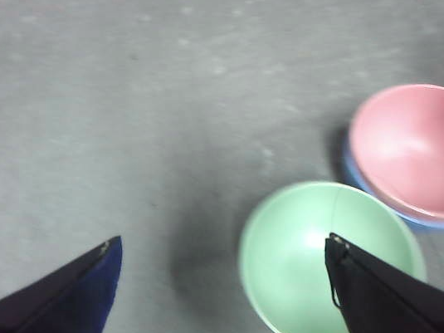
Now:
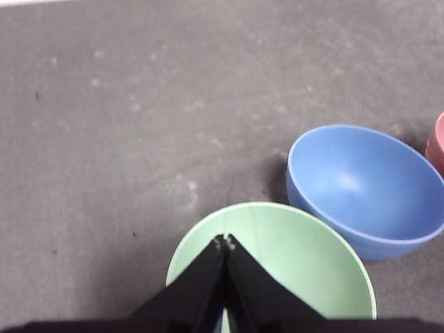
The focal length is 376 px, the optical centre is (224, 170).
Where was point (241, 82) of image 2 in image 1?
[323, 42]
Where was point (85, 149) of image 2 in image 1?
[175, 112]
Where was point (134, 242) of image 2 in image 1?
[216, 201]
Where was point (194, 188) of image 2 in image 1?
[269, 154]
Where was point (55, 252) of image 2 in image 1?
[154, 205]
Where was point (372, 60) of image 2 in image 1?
out of view
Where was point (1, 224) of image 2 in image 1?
[111, 178]
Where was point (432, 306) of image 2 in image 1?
out of view
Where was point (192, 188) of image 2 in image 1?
[267, 155]
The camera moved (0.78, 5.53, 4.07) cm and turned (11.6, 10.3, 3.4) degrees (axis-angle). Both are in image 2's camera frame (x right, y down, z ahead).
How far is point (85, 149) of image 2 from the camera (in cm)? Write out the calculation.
Same point in image 1: (175, 112)
Lens distortion: small
With the camera's turn undone = (175, 112) rotated by (-11.6, -10.3, -3.4) degrees = (103, 193)
Disparity in y = 193 − 149 = 44 px
Pixels from centre = 193 − 170 = 23 px
Depth = (focal length × move down − pixels from centre × move ahead) ÷ disparity = (376 × 5.53 − 23 × 4.07) ÷ 44 = (2079.28 − 93.61) ÷ 44 = 1985.67 ÷ 44 = 45.1 cm
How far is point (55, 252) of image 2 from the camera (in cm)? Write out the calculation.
Same point in image 1: (154, 205)
Lens distortion: small
With the camera's turn undone = (154, 205) rotated by (-11.6, -10.3, -3.4) degrees = (81, 295)
Disparity in y = 295 − 252 = 43 px
Pixels from centre = 295 − 170 = 125 px
Depth = (focal length × move down − pixels from centre × move ahead) ÷ disparity = (376 × 5.53 − 125 × 4.07) ÷ 43 = (2079.28 − 508.75) ÷ 43 = 1570.53 ÷ 43 = 36.5 cm
